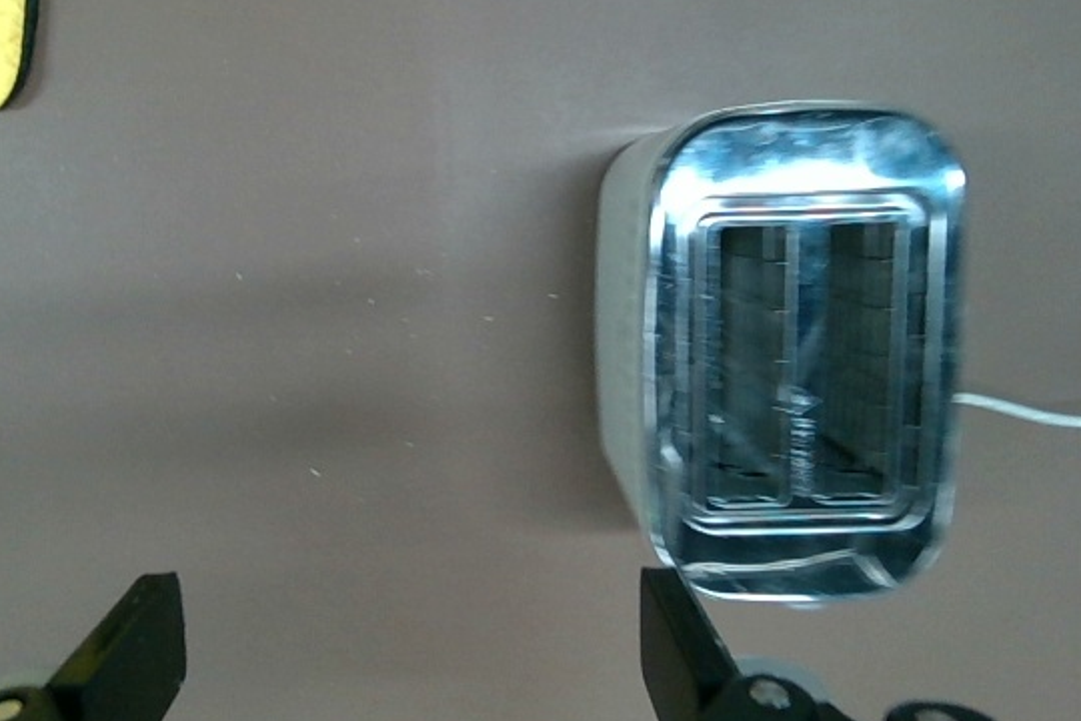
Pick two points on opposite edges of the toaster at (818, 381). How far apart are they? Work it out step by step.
True span ~ 25.3 cm
Endpoints: (682, 126), (919, 570)
Span in the image = sqrt((919 - 682)**2 + (570 - 126)**2) = 503 px
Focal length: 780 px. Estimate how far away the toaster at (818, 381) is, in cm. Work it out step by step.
Distance from the camera = focal length * true span / span in the image = 780 * 25.3 / 503 = 39.2 cm
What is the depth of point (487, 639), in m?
0.588
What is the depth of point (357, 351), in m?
0.561
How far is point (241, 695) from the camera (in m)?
0.599
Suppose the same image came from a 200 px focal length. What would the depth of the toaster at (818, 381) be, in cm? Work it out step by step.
Distance from the camera = focal length * true span / span in the image = 200 * 25.3 / 503 = 10.1 cm
